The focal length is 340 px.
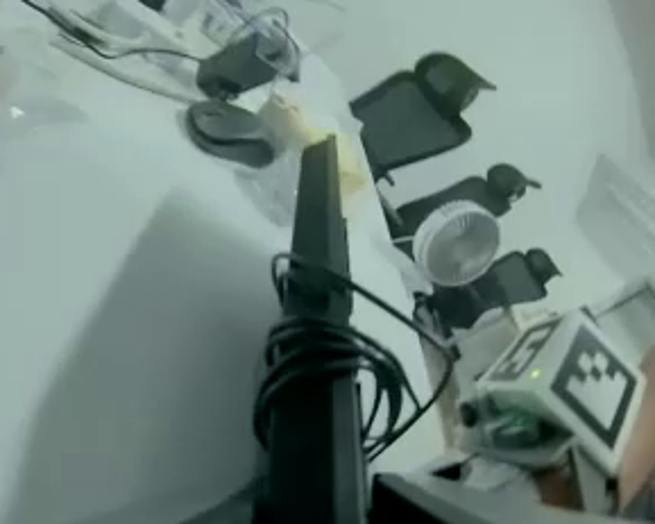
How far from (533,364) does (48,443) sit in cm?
23.4

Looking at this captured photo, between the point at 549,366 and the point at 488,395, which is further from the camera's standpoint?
the point at 488,395

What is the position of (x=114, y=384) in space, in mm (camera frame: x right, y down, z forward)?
(-90, 49, 123)

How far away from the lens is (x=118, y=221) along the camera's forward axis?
17.3cm

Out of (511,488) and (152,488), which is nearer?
(152,488)

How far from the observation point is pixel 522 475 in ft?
0.455

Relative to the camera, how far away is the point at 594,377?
0.517ft

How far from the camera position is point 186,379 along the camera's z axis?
151mm

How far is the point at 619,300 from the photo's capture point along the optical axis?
2953 mm

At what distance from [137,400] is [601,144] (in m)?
3.398

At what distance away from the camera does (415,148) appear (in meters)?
0.964

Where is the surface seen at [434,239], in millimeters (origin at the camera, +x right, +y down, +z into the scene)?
(153, -34, 484)

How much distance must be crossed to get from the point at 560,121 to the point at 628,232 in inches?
60.36

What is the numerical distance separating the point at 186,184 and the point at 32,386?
17.2cm

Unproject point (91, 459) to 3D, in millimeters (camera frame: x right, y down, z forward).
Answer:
(-88, 71, 98)

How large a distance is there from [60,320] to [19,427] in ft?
0.155

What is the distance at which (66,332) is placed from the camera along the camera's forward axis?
0.390 ft

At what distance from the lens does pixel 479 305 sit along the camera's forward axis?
223.5 centimetres

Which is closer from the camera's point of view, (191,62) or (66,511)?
(66,511)

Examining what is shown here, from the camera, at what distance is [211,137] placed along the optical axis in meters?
0.270

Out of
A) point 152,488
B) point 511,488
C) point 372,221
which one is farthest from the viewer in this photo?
point 372,221

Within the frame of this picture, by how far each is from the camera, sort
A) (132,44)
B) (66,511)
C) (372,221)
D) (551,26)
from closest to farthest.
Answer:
(66,511)
(132,44)
(372,221)
(551,26)

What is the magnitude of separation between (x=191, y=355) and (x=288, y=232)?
167 millimetres
